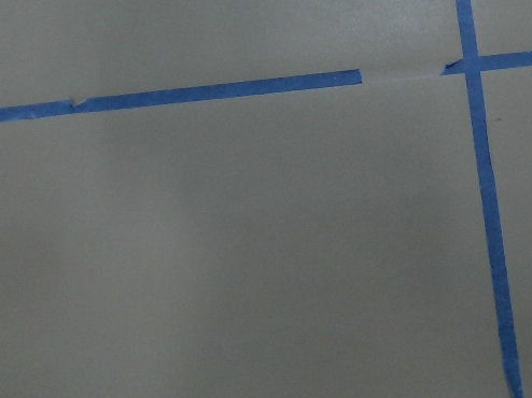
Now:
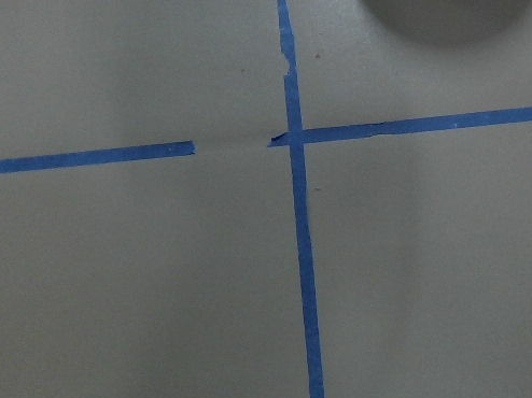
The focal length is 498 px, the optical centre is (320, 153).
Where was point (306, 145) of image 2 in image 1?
[484, 73]
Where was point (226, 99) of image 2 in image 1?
[394, 25]
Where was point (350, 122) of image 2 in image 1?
[531, 47]
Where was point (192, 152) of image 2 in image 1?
[358, 81]
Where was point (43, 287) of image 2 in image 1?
[202, 224]
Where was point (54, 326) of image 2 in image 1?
[215, 266]
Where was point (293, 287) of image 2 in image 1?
[475, 225]
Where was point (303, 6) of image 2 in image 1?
out of view
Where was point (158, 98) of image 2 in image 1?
[320, 25]
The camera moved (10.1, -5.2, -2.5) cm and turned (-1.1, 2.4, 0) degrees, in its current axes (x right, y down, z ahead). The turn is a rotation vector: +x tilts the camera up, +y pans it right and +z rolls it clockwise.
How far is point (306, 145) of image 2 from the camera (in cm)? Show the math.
Same point in image 1: (484, 73)
Lens distortion: small
With the camera's turn undone = (484, 73) rotated by (1.1, -2.4, 0) degrees = (462, 64)
Parallax in x = 462 - 306 = 156 px
Pixels from centre = 462 - 320 = 142 px
Depth = (focal length * move right - pixels from centre * move ahead) / parallax = (498 * 10.1 - 142 * (-2.5)) / 156 = (5029.8 - (-355)) / 156 = 5384.8 / 156 = 34.5 cm
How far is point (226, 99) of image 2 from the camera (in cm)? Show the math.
Same point in image 1: (394, 25)
Lens distortion: small
With the camera's turn undone = (394, 25) rotated by (1.1, -2.4, 0) degrees = (373, 15)
Parallax in x = 373 - 226 = 147 px
Pixels from centre = 373 - 320 = 53 px
Depth = (focal length * move right - pixels from centre * move ahead) / parallax = (498 * 10.1 - 53 * (-2.5)) / 147 = (5029.8 - (-132.5)) / 147 = 5162.3 / 147 = 35.1 cm
